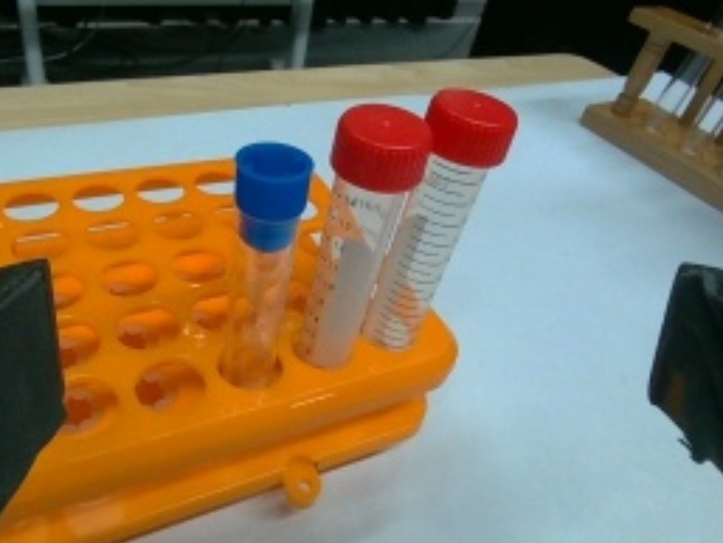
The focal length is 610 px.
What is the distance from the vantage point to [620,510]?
0.712 ft

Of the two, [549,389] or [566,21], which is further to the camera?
[566,21]

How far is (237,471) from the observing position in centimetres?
17.0

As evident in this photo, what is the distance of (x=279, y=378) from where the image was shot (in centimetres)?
16.8

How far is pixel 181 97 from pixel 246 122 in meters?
0.085

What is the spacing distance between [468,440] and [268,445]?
0.279 ft

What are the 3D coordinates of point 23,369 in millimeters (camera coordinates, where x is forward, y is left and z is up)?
(72, 42, -12)

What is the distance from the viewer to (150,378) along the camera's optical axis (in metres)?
0.160

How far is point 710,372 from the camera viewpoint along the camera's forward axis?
0.078 m

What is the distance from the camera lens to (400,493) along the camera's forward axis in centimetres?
20.2

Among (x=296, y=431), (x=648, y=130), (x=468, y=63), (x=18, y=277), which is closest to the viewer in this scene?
(x=18, y=277)

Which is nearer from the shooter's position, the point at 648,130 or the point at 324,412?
the point at 324,412

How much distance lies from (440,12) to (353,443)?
270.4cm

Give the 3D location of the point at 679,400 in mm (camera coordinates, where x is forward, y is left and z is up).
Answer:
(83, -40, -17)

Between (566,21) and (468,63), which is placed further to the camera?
(566,21)

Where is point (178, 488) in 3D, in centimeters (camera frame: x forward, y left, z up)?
(16.1, 4.9, -5.8)

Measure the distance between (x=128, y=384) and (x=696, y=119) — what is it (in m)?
0.460

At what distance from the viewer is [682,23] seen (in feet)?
1.332

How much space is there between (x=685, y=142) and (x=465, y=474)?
33.3 cm

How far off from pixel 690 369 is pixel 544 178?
12.95 inches

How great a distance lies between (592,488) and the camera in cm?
22.2

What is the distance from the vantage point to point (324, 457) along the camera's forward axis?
18.5cm

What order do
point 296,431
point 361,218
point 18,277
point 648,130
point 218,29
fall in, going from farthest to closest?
1. point 218,29
2. point 648,130
3. point 296,431
4. point 361,218
5. point 18,277
